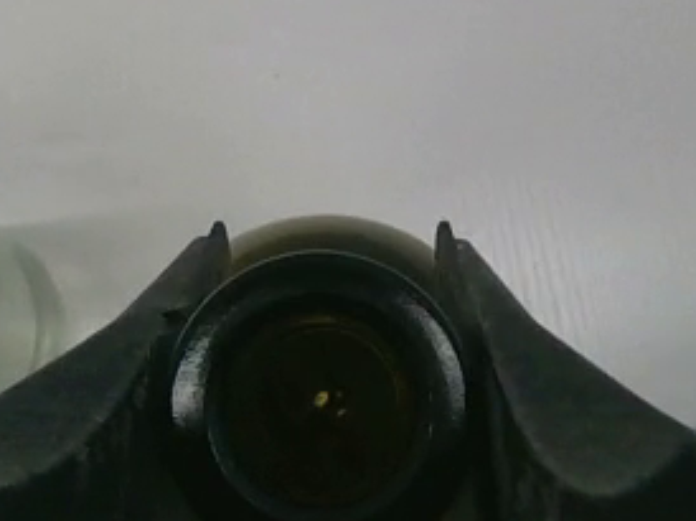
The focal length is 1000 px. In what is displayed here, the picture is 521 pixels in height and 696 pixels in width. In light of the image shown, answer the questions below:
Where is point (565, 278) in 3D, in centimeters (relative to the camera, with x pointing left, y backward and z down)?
(-8.5, -39.2, 0.6)

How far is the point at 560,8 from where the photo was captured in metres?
0.407

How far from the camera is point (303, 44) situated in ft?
1.316

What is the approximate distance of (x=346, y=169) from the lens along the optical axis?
0.395 m

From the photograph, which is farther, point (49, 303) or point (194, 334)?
point (49, 303)

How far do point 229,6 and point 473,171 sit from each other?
120 mm

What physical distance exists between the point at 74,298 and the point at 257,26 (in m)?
0.129

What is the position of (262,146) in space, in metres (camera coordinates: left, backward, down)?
(0.034, -0.395, -0.046)

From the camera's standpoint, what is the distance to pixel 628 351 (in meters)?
0.389

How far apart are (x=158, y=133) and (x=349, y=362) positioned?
311 mm

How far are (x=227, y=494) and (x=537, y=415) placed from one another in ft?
0.099

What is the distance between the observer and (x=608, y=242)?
0.394 m

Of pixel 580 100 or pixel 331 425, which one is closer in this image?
pixel 331 425

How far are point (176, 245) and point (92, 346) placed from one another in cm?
28.5

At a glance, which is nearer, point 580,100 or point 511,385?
point 511,385

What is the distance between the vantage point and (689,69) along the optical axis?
406 mm

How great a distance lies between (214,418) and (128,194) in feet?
0.996

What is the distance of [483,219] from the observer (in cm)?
39.4

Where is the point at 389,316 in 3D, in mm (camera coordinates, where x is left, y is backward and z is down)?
(-4, -96, 5)

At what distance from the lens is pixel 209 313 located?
0.333 feet

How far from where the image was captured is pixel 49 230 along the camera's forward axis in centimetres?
38.7
